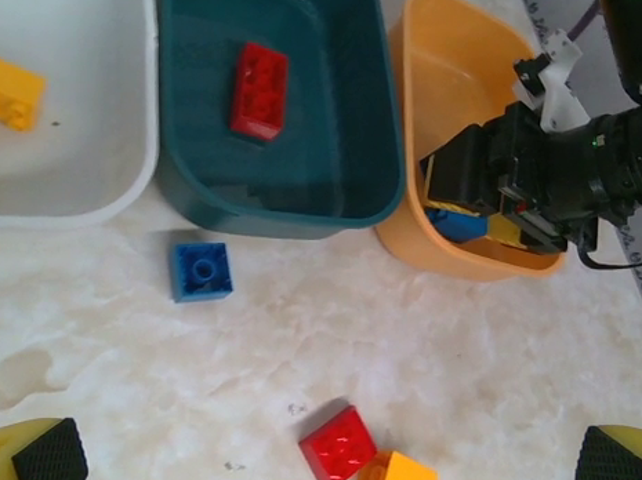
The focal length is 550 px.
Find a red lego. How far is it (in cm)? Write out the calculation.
Position in the image: (340, 447)
Endpoints: (312, 468), (367, 429)
Apparent span = sqrt((367 - 312)^2 + (468 - 429)^2) = 67 px
Real span: about 4.3 cm
Distance from the camera = focal length * real span / apparent span = 550 * 4.3 / 67 = 35.3 cm
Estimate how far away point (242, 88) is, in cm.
37.7
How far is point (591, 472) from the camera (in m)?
0.090
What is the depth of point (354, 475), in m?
0.357
